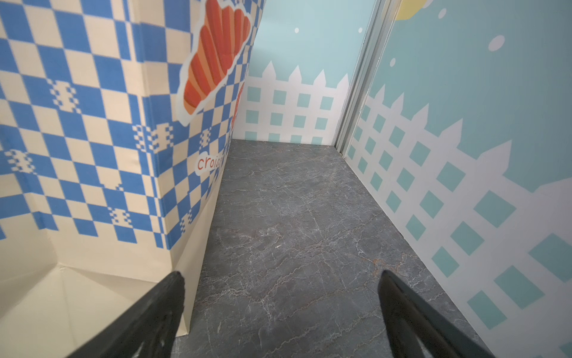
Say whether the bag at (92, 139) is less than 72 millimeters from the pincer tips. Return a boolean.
false

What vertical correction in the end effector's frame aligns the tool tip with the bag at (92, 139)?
up by 59 millimeters

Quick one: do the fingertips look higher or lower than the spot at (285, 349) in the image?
higher

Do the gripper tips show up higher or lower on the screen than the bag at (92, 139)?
lower

